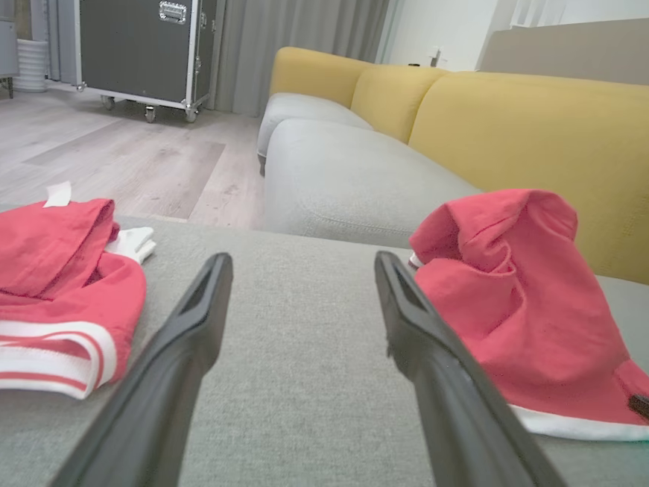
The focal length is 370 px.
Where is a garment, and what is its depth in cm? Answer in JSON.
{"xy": [507, 283], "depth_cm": 24.8}
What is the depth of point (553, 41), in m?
1.308
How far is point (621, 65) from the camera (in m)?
1.028
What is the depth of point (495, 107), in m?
1.087
